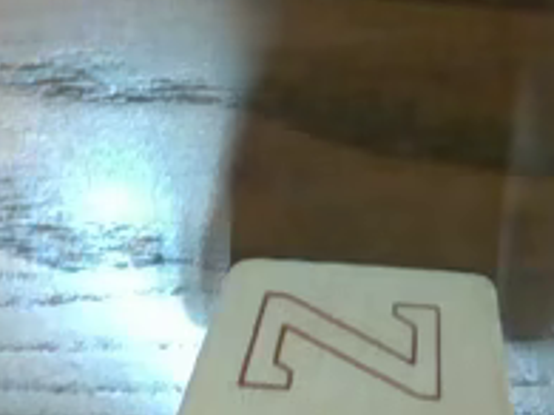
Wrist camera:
how far away is the spot at pixel [538, 297] from the camera in this shot
[centimeters]
=> about 10.4 cm
What's the distance between the spot at pixel [549, 342] and the spot at pixel [242, 189]? [centimeters]
=> about 4.0 cm
Say the depth of the spot at pixel [299, 154]. [centimeters]
=> about 10.0 cm
How far is the spot at pixel [242, 189] from where the picture was taken? [centimeters]
=> about 10.3 cm
